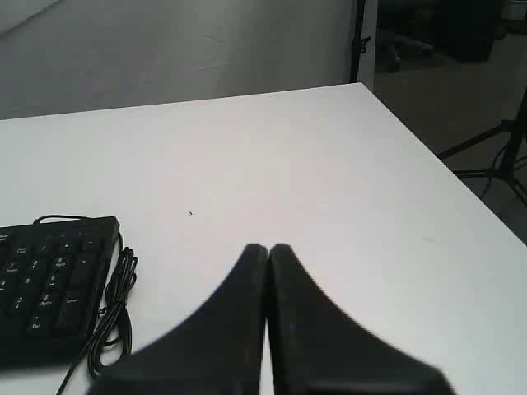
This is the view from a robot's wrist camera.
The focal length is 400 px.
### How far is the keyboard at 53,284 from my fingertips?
23.7 centimeters.

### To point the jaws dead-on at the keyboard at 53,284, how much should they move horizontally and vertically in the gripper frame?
Left 15.1 centimeters / down 10.0 centimeters.

